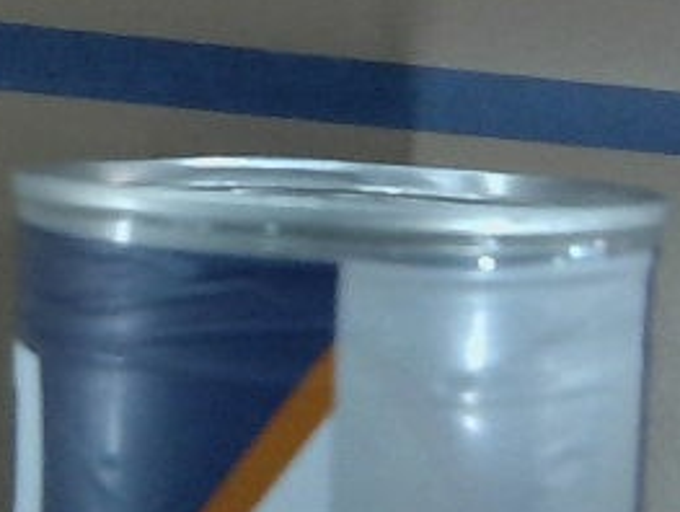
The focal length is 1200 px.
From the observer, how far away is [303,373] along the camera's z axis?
0.140 meters

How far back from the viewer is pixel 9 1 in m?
0.168

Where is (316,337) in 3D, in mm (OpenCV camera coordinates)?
(-3, 9, 140)

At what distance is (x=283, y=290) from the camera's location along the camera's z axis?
5.52 inches

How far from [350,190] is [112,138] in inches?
1.45

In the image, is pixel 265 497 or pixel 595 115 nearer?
pixel 265 497

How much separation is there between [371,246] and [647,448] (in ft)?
0.257

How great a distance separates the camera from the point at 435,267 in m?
0.143

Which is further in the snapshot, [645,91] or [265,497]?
[645,91]

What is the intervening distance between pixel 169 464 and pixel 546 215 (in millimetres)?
57

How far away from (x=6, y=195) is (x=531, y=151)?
8.0 cm

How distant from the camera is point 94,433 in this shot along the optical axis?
0.475 feet

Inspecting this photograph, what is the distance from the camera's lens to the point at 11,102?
6.70 inches

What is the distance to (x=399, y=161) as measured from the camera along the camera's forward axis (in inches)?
7.23

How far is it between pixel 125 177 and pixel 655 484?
97mm

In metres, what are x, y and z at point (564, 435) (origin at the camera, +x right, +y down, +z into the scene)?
(0.027, 0.022, 0.151)

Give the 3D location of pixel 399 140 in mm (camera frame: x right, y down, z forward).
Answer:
(9, -18, 183)

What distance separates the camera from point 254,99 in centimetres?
17.7

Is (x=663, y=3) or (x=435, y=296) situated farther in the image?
(x=663, y=3)

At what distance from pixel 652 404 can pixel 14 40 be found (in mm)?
114

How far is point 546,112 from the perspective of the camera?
0.614ft
